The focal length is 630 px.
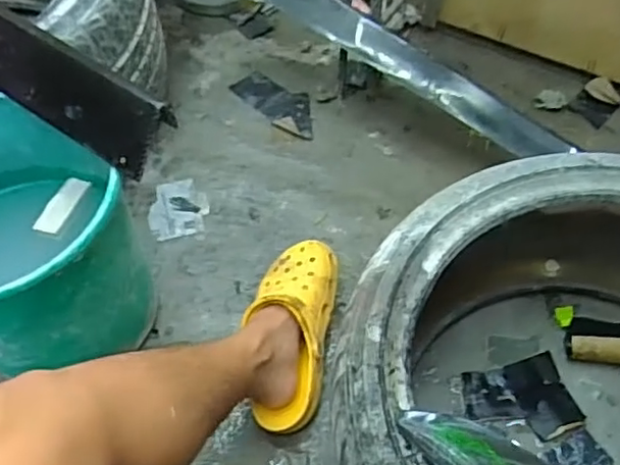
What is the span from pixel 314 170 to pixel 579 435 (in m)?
0.561

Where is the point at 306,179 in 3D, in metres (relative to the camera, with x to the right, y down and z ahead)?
(-0.003, -0.081, 1.024)

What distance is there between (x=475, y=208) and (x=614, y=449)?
355mm

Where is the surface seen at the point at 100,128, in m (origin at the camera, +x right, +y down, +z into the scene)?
(-0.214, -0.104, 0.697)

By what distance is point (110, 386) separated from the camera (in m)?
0.468

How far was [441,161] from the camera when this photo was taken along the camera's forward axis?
1028mm

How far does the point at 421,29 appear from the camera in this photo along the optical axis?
1.240 m

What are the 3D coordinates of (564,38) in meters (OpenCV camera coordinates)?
(0.443, -0.336, 1.100)

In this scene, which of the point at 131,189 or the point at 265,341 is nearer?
the point at 265,341

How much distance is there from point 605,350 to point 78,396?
2.114ft

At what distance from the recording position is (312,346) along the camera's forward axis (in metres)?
0.769

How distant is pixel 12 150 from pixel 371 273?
0.478m

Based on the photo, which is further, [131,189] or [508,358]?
[131,189]

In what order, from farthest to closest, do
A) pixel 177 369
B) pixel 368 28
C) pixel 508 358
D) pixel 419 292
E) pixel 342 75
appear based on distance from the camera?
pixel 342 75
pixel 368 28
pixel 508 358
pixel 419 292
pixel 177 369

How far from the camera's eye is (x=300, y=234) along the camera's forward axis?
96.6cm

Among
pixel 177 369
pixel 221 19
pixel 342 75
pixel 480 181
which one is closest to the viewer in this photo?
pixel 177 369

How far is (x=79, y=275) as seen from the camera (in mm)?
663

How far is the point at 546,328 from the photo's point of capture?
2.733 feet

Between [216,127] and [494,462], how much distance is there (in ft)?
2.478

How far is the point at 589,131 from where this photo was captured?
0.997 metres

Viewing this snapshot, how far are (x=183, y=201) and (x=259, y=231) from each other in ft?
0.441

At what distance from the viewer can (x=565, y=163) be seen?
0.710m

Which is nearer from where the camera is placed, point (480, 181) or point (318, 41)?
point (480, 181)
